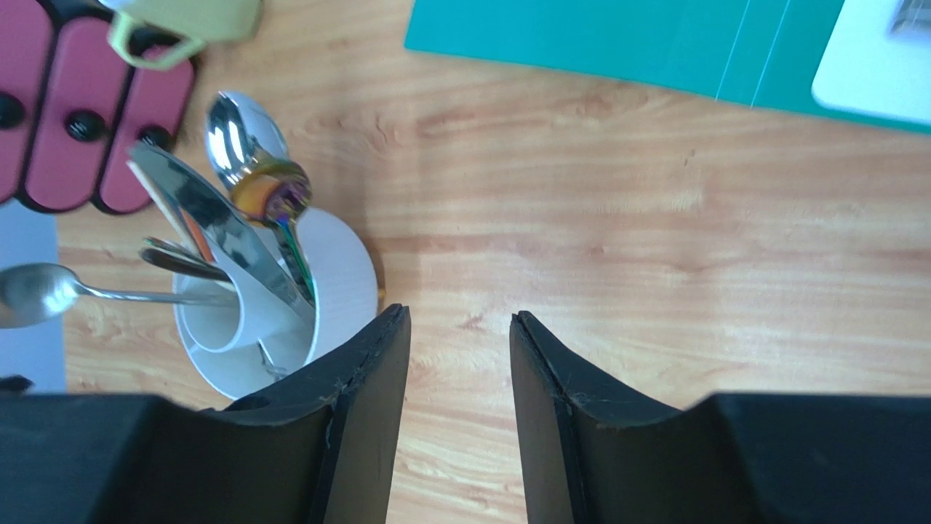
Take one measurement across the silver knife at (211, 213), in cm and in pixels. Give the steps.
Physical size ≈ 15.6 cm
Edges: (137, 142), (308, 304)
Apparent size = √((308 − 137)² + (304 − 142)²) = 236 px
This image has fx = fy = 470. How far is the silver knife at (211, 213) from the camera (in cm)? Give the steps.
Distance from the camera = focal length × physical size ÷ apparent size = 470 × 15.6 ÷ 236 = 31.1 cm
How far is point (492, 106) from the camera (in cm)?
35.6
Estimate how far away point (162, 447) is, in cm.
3.5
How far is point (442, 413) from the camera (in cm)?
38.9
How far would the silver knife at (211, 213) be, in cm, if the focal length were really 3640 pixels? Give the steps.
Distance from the camera = focal length × physical size ÷ apparent size = 3640 × 15.6 ÷ 236 = 240.6 cm
